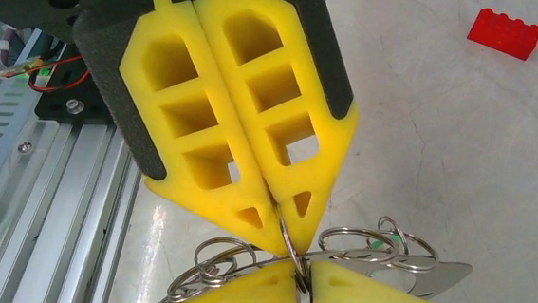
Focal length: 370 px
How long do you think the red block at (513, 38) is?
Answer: 62 millimetres
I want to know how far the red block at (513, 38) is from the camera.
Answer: 376 millimetres
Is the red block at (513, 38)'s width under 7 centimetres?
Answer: yep
